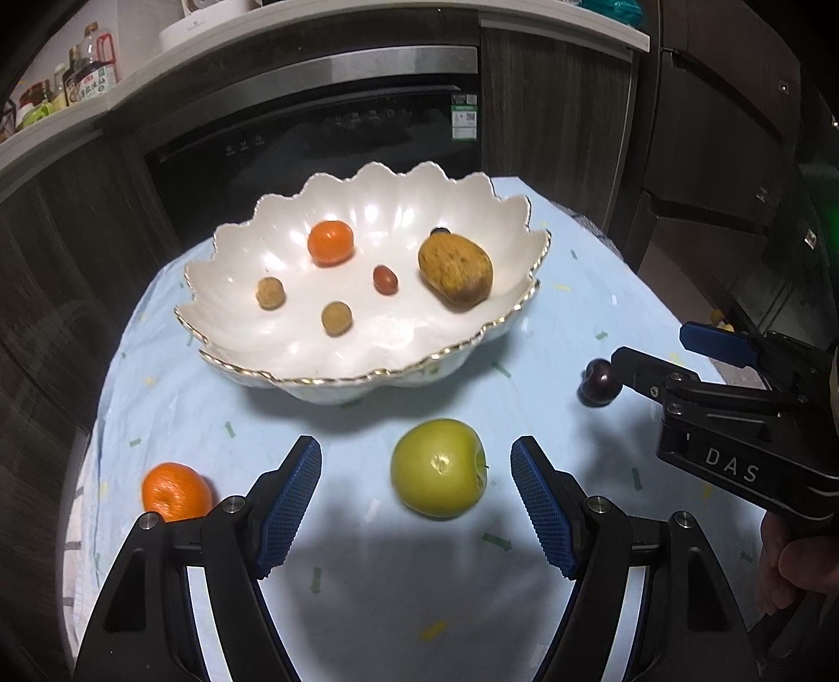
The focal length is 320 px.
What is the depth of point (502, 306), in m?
0.199
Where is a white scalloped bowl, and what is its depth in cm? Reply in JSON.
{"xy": [293, 362], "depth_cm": 21.2}
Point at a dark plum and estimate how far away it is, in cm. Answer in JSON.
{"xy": [599, 382], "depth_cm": 17.6}
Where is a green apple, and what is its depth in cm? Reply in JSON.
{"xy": [439, 468], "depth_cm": 13.1}
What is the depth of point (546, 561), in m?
0.131
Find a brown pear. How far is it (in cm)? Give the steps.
Position in the image: (456, 268)
Endpoints: (432, 292), (478, 246)
Apparent size = √((478 - 432)² + (292 - 246)²) = 65 px
True size ≈ 5.0 cm
Distance = focal length · true size / apparent size = 320 · 5.0 / 65 = 24.6 cm
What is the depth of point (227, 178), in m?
0.418
